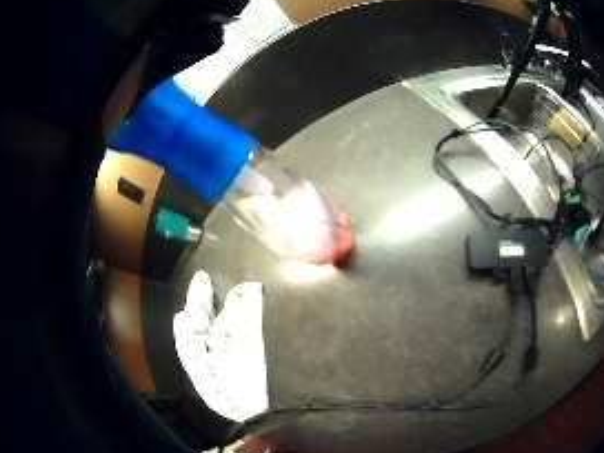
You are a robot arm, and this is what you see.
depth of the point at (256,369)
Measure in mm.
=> Depth: 247mm.
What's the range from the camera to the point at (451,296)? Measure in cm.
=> The camera is 13.0cm from the point at (451,296).
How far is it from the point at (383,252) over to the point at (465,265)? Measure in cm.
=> I'd say 9.8cm.
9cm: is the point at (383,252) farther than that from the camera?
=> yes
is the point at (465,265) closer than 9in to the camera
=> yes
